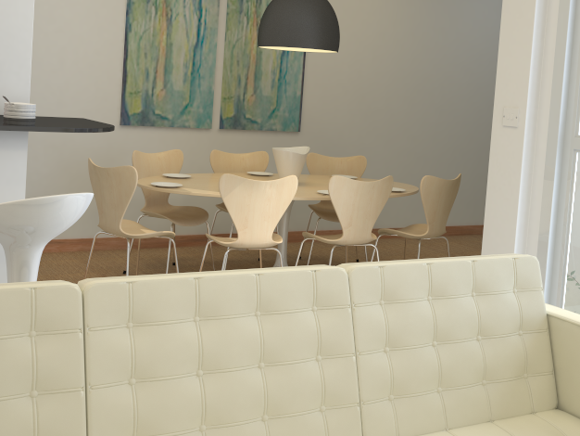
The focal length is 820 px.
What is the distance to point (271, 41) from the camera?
5628 millimetres

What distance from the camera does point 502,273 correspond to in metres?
2.72

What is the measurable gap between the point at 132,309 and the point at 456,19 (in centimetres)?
692

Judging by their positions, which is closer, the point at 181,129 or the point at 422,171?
the point at 181,129

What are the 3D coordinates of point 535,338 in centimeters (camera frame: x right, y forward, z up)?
(80, 276, -39)

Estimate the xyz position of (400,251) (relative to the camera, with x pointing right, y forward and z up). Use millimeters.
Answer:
(1014, 7622, -303)

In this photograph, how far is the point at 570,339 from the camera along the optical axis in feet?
8.93

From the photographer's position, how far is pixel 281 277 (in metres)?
2.29

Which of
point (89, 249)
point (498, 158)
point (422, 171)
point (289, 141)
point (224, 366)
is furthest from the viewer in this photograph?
point (422, 171)

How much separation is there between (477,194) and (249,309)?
6.91 m

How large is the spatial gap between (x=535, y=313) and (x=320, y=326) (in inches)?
33.2

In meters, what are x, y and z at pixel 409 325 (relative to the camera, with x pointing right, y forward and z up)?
(0.35, 2.49, -0.31)

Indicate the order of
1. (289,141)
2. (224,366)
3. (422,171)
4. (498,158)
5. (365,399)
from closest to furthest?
1. (224,366)
2. (365,399)
3. (498,158)
4. (289,141)
5. (422,171)

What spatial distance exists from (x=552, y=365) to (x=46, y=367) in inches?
65.3

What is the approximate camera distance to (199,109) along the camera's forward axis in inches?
274

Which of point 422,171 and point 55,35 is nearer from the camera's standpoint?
point 55,35

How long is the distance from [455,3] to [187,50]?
9.89 feet

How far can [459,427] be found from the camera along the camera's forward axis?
2.55 meters

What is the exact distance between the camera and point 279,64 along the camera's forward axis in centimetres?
728

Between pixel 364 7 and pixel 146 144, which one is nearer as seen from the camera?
pixel 146 144

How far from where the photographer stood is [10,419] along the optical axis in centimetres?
189

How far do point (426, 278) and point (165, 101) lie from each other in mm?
4628

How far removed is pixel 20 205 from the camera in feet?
8.93
